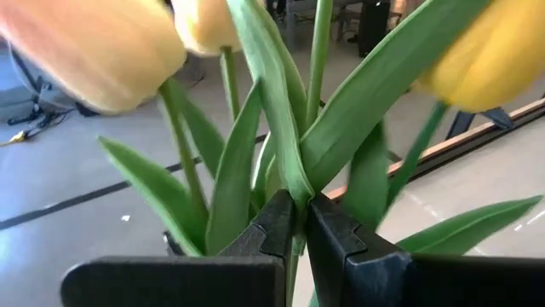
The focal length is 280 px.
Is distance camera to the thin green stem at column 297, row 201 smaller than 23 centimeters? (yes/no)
yes
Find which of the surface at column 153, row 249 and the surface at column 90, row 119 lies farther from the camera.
My answer is the surface at column 90, row 119.
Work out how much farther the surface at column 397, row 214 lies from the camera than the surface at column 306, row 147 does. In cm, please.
Something like 28.8 centimeters.
